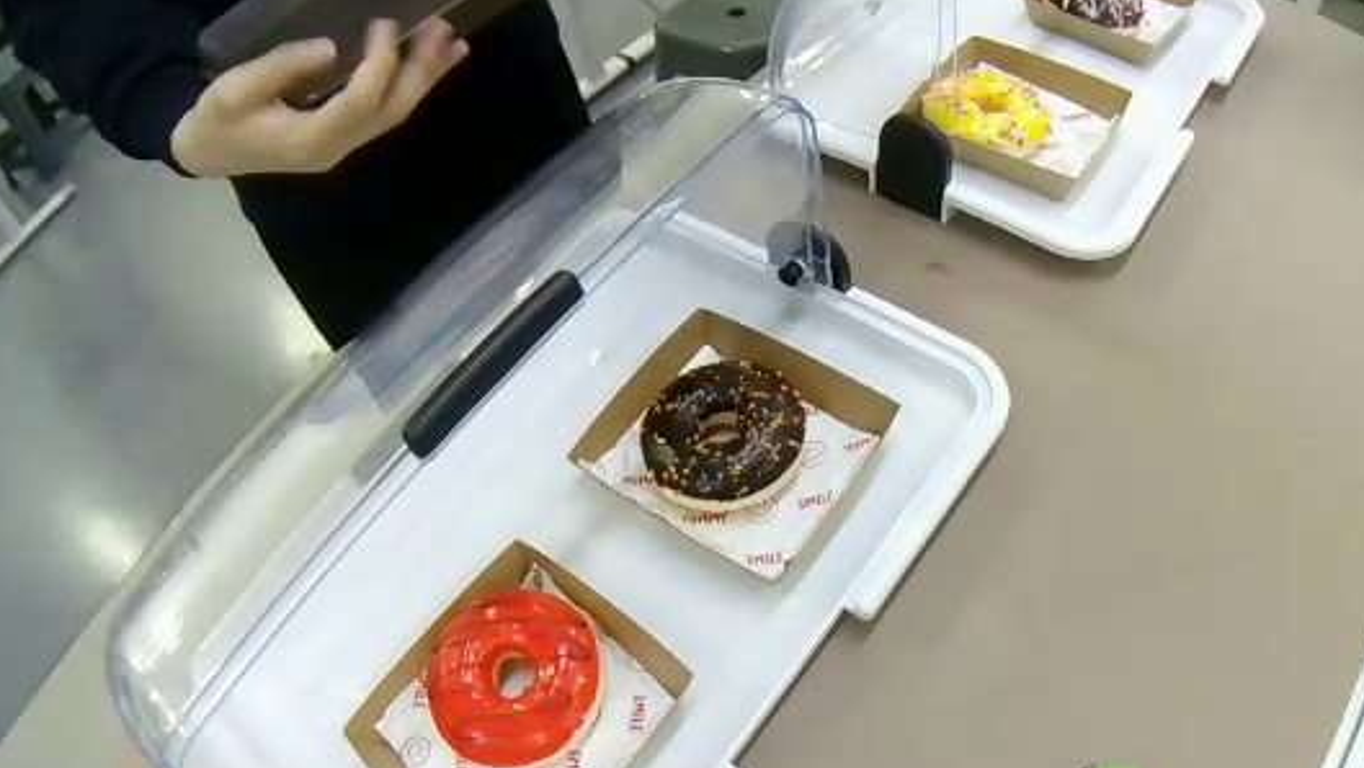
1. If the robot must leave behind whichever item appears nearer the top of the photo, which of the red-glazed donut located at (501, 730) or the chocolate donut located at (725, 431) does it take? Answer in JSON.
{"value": "the red-glazed donut"}
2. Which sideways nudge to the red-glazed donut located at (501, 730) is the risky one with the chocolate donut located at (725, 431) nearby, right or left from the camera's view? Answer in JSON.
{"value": "right"}
